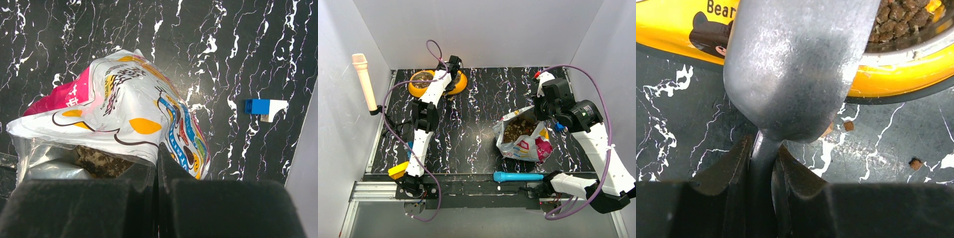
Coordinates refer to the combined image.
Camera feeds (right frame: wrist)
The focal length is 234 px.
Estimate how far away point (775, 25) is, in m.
0.087
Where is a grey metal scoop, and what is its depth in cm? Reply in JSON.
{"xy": [798, 59], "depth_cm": 8.7}
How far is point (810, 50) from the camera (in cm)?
8.6
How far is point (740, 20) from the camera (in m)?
0.094
